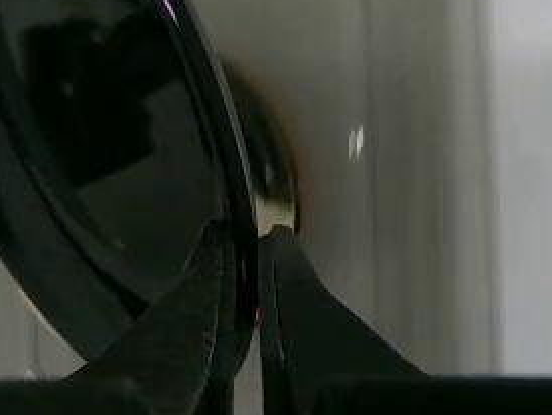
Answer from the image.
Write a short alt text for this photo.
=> Dark gripper fingers close around the rim of a glossy black round object above a pale grey surface.
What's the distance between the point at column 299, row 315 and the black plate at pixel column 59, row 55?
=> Straight line: 12.7 centimeters.
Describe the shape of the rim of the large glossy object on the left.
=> Curved, like part of a circle or oval
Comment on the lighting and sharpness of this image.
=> Dim and rather blurry, with some glare
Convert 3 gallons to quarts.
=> 12 quarts
